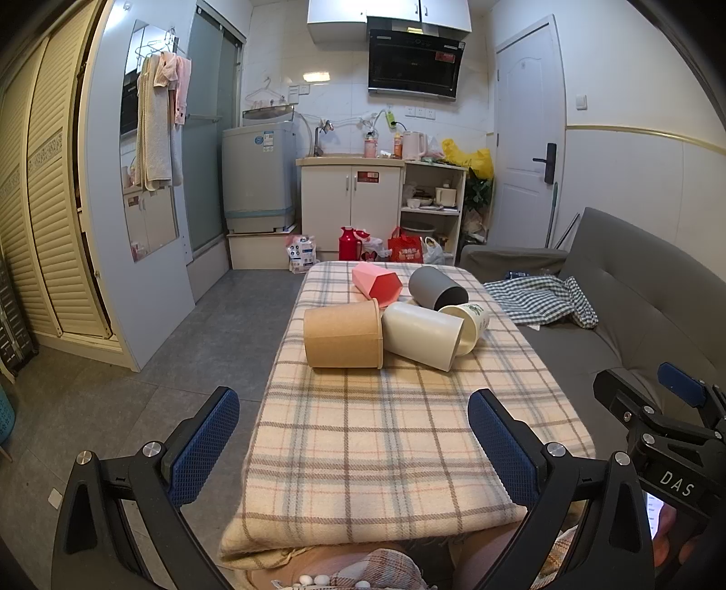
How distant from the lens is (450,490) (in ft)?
0.663

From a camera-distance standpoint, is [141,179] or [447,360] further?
[141,179]

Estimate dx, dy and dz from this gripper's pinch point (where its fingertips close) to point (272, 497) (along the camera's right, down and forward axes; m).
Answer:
(-0.070, 0.128, 0.067)

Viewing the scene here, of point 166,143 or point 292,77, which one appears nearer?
point 166,143

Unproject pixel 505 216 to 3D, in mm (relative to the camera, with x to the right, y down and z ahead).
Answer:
(1141, -708, 1782)

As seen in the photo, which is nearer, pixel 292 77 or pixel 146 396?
pixel 146 396

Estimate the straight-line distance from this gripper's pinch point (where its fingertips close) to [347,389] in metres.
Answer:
0.200

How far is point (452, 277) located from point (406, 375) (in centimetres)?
36.1

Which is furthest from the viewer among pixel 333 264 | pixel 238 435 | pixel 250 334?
pixel 250 334

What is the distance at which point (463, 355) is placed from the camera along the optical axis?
36.3cm

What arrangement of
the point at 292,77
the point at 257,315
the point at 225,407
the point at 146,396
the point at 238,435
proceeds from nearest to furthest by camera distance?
the point at 225,407 → the point at 238,435 → the point at 146,396 → the point at 257,315 → the point at 292,77

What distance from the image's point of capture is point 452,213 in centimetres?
193.3

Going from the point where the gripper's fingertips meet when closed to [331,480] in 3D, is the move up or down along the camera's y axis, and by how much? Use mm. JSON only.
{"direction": "down", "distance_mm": 117}

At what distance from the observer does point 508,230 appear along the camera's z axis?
5.783 feet

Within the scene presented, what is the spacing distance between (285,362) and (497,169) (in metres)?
2.254

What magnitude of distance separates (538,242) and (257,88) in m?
2.468

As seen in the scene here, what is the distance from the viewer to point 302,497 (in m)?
0.200

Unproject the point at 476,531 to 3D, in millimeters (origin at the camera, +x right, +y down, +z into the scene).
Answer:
(107, 191, 168)

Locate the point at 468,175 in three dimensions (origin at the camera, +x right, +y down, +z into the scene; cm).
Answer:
(88.5, -103.5, 183.4)

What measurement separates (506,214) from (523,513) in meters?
2.087

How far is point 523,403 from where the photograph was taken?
0.290 metres

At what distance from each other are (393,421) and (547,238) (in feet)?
4.483

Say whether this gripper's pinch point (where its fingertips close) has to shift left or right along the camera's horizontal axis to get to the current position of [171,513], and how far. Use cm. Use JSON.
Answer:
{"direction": "left", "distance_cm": 4.2}

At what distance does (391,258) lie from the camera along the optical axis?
6.245 ft

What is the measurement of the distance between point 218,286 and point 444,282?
1693mm

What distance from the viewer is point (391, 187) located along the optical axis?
1807mm

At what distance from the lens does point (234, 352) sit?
1.155 metres
